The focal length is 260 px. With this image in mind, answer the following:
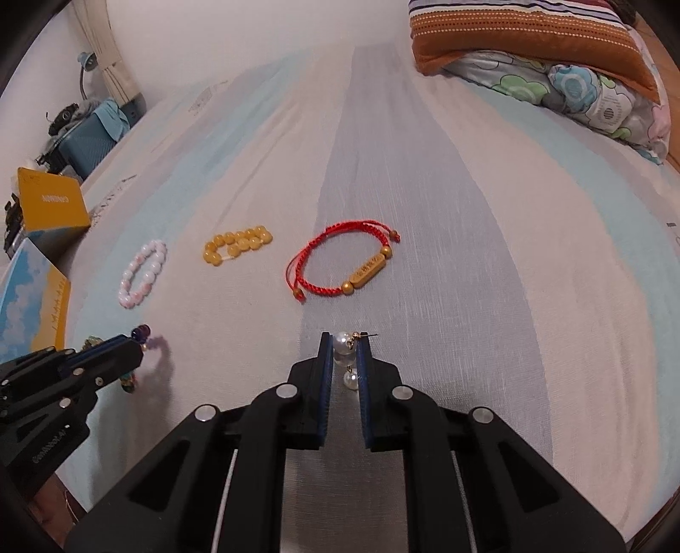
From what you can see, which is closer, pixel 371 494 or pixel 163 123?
pixel 371 494

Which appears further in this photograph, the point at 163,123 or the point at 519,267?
the point at 163,123

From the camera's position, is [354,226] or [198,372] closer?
[198,372]

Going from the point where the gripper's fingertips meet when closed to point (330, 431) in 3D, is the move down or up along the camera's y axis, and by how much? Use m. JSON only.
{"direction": "down", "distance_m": 0.044}

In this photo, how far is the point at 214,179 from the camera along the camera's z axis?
292 millimetres

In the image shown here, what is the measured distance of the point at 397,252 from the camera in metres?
0.179

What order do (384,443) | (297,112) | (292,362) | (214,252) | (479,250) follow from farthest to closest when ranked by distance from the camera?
(297,112), (214,252), (479,250), (292,362), (384,443)

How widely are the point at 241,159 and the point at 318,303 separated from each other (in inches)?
10.33

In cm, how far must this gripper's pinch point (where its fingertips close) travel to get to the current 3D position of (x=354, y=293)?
4.4

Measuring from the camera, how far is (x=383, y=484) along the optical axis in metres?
0.100

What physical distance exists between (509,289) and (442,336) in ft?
0.197

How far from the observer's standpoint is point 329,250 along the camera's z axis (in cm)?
18.6

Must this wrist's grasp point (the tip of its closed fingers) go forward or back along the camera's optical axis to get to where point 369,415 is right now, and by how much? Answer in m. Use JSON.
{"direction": "back", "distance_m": 0.057}

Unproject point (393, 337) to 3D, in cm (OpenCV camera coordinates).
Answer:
(2.7, 3.4, 14.5)

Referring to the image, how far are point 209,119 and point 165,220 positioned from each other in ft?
1.423

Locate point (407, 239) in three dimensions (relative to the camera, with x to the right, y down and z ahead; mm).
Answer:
(44, -27, 184)

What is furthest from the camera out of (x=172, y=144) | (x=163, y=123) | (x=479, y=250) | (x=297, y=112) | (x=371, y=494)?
(x=163, y=123)

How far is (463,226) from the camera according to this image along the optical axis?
0.185m

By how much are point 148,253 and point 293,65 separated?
2.666 ft

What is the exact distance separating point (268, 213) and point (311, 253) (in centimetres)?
6.9

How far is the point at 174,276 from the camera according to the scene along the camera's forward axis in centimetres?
19.6

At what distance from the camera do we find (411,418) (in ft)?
0.216

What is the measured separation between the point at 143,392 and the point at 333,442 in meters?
0.148

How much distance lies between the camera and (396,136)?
0.290m

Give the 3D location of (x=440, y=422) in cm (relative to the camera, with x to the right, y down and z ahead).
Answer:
(2.7, 4.1, 6.3)

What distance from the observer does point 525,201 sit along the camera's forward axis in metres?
0.195

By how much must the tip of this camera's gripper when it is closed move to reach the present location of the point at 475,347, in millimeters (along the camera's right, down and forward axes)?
(73, 4, 5)
